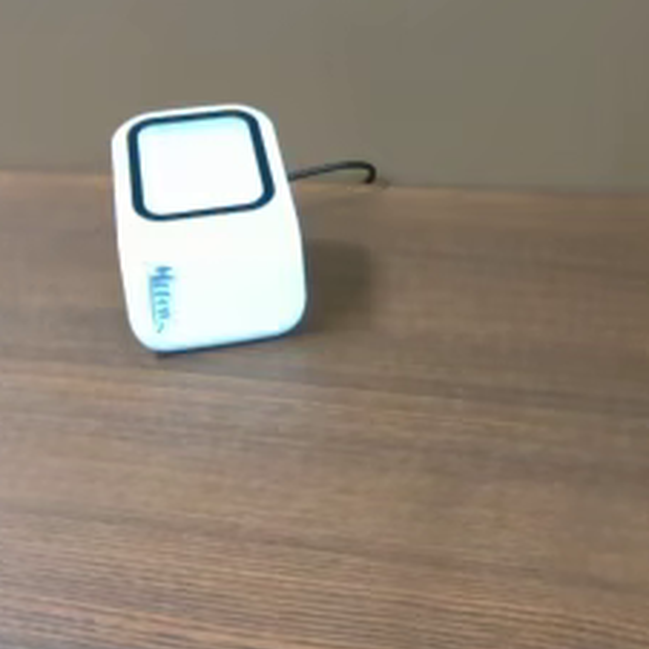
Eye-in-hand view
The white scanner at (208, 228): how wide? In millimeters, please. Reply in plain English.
In reality, the white scanner at (208, 228) is 87 millimeters wide.
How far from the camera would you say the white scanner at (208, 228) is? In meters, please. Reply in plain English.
The white scanner at (208, 228) appears at a camera distance of 0.467 meters.
